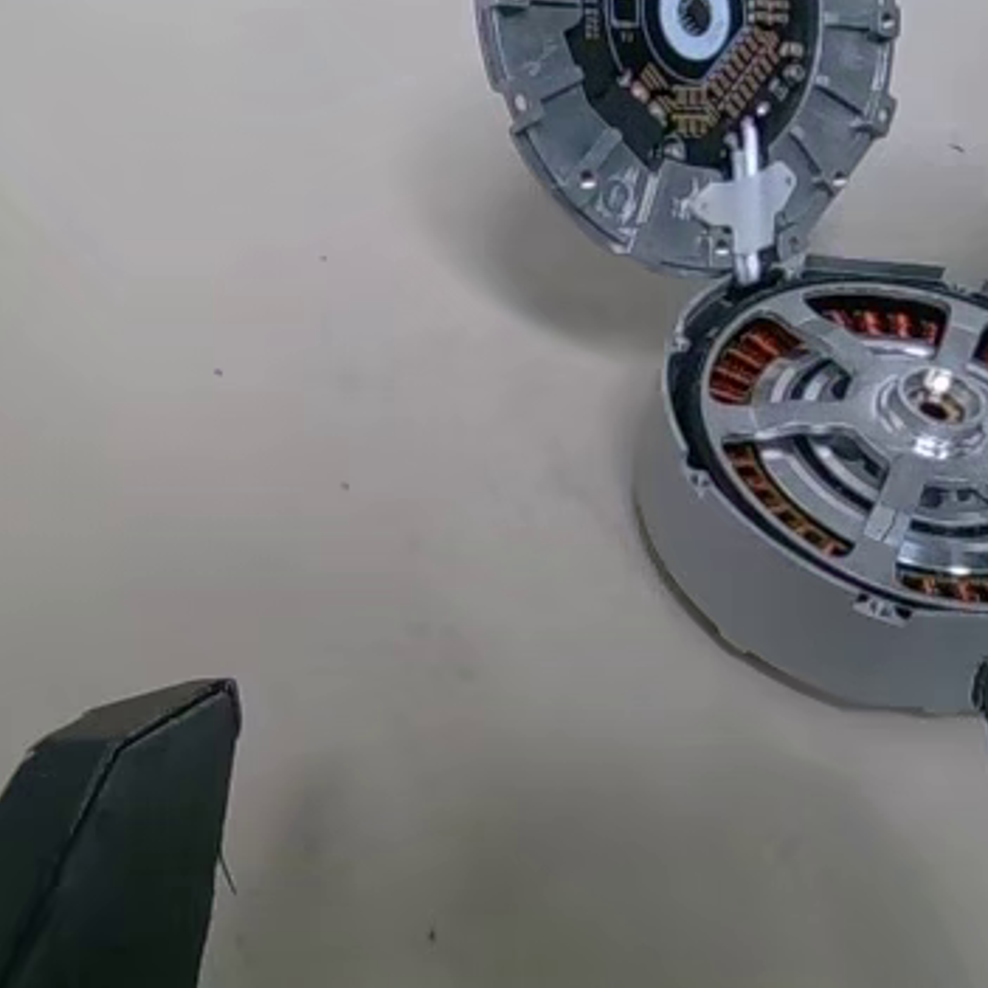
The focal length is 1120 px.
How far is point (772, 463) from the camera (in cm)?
18.3
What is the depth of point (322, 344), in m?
0.21
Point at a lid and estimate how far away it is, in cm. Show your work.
Position in the image: (688, 49)
Endpoints: (496, 88), (885, 88)
Span in the image = 885 - 496 = 389 px
Actual span ~ 7.1 cm
Distance = focal length * actual span / span in the image = 1120 * 7.1 / 389 = 20.4 cm
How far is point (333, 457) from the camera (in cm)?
19.8
